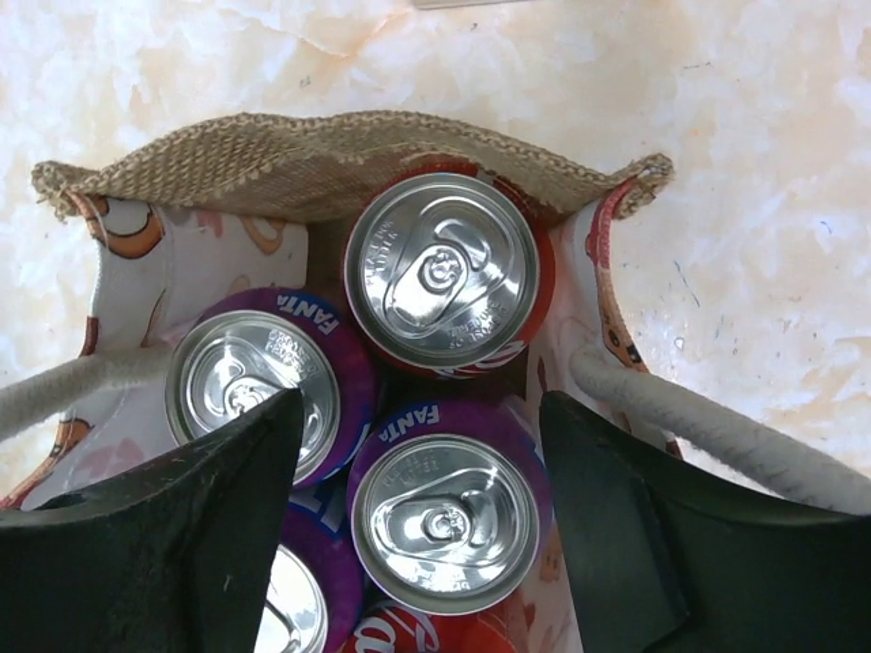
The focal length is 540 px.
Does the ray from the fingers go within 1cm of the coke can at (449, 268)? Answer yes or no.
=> no
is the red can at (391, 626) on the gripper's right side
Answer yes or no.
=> no
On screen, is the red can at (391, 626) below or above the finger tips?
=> below
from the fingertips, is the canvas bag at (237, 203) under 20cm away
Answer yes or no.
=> yes
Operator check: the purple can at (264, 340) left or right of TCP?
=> left
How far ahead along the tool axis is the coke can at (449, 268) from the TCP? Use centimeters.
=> around 2.6cm
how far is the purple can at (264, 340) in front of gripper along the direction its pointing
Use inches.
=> around 0.6in
